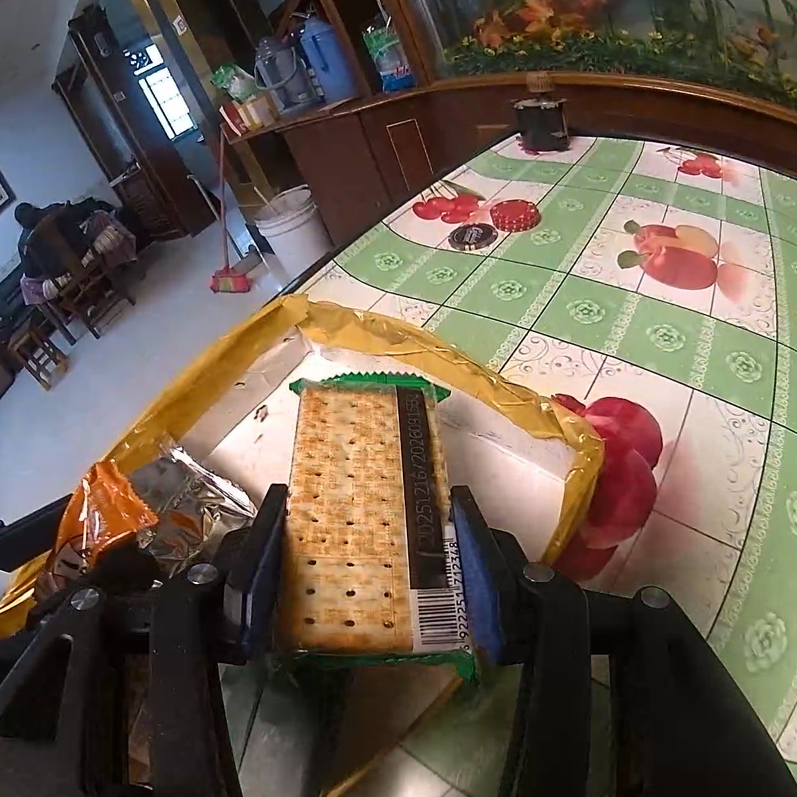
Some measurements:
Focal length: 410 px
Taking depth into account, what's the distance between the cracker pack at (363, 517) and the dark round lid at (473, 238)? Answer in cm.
24.5

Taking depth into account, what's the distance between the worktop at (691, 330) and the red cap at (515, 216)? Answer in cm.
15.9

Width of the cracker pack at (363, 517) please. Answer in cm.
4.2

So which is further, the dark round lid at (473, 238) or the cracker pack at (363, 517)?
dark round lid

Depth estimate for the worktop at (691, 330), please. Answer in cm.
16.9

